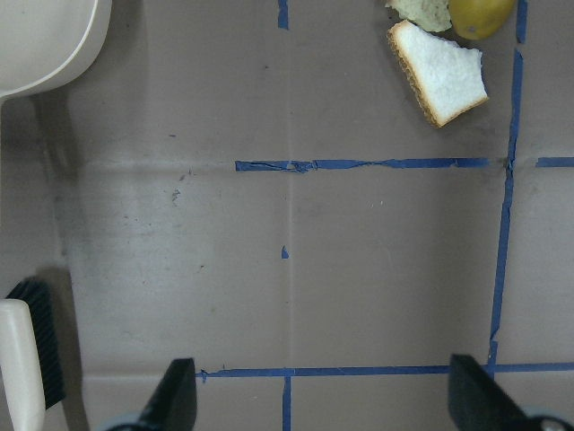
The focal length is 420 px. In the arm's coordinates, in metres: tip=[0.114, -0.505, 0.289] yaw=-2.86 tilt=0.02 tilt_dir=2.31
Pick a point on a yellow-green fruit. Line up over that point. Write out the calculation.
Yellow-green fruit: at (477, 18)
Where the gripper would land: (298, 233)
Gap right in the image ≈ 0.161 m
Gap up in the image ≈ 0.199 m
Image right, in the arm's axes = (cos(yaw), sin(yaw)) = (cos(-2.86), sin(-2.86)) = (-0.961, -0.278)
Image up, in the arm's axes = (-sin(yaw), cos(yaw)) = (0.278, -0.961)
Move = gap right × image right + gap up × image up = 0.161 × (-0.961, -0.278) + 0.199 × (0.278, -0.961) = (-0.099, -0.236) m
New position = tip + move = (0.114, -0.505) + (-0.099, -0.236) = (0.015, -0.741) m
Length of the move = √((-0.099)² + (-0.236)²) = 0.256 m
Lined up to begin with (within 0.02 m)? 0.256 ≥ 0.02, so no
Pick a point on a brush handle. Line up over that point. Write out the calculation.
Brush handle: at (19, 352)
Where the gripper would land: (298, 233)
Gap right in the image ≈ -0.284 m
Gap up in the image ≈ -0.106 m
Image right, in the arm's axes = (cos(yaw), sin(yaw)) = (cos(-2.86), sin(-2.86)) = (-0.961, -0.278)
Image up, in the arm's axes = (-sin(yaw), cos(yaw)) = (0.278, -0.961)
Move = gap right × image right + gap up × image up = -0.284 × (-0.961, -0.278) + (-0.106) × (0.278, -0.961) = (0.243, 0.181) m
New position = tip + move = (0.114, -0.505) + (0.243, 0.181) = (0.357, -0.324) m
Length of the move = √(0.243² + 0.181²) = 0.303 m
Lined up to begin with (within 0.02 m)? 0.303 ≥ 0.02, so no
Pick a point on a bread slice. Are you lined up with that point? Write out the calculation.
Bread slice: at (441, 69)
Where the gripper would land: (298, 233)
Gap right in the image ≈ 0.143 m
Gap up in the image ≈ 0.164 m
Image right, in the arm's axes = (cos(yaw), sin(yaw)) = (cos(-2.86), sin(-2.86)) = (-0.961, -0.278)
Image up, in the arm's axes = (-sin(yaw), cos(yaw)) = (0.278, -0.961)
Move = gap right × image right + gap up × image up = 0.143 × (-0.961, -0.278) + 0.164 × (0.278, -0.961) = (-0.092, -0.197) m
New position = tip + move = (0.114, -0.505) + (-0.092, -0.197) = (0.022, -0.702) m
Length of the move = √((-0.092)² + (-0.197)²) = 0.217 m
Lined up (within 0.02 m)? 0.217 ≥ 0.02, so no
